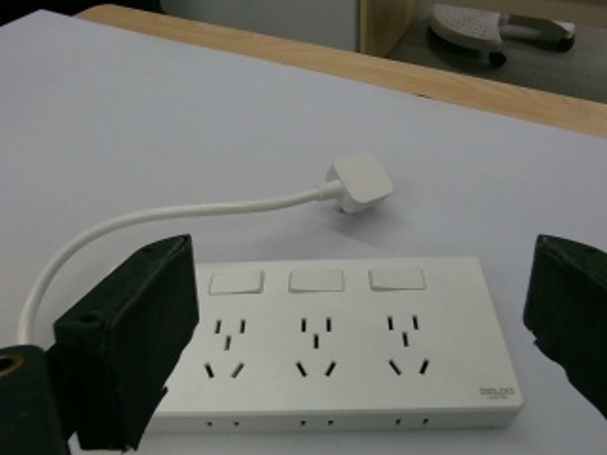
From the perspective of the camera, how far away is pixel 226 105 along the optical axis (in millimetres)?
398

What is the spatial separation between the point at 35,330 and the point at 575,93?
1740 mm

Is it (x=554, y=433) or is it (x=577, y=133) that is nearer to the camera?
(x=554, y=433)

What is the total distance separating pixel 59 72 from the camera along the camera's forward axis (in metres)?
0.463

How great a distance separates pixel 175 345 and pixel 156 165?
0.927ft

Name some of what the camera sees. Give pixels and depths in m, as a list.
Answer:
- strip [340,332]: 0.205 m

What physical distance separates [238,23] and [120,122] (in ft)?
4.713

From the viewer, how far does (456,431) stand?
0.632 feet

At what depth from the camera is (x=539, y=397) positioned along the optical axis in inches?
7.86

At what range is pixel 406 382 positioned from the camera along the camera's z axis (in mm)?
187

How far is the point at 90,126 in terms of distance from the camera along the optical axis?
15.30 inches

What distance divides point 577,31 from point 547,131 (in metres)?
1.908

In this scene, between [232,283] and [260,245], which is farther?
[260,245]

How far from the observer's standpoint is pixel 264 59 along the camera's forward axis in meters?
0.496

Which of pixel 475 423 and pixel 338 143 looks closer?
pixel 475 423

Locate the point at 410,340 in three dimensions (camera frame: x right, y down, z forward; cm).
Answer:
(5.3, 5.5, 20.0)

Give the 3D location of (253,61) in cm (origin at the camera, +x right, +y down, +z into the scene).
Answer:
(-5.4, -18.3, 45.5)

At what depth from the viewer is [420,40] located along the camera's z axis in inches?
69.79
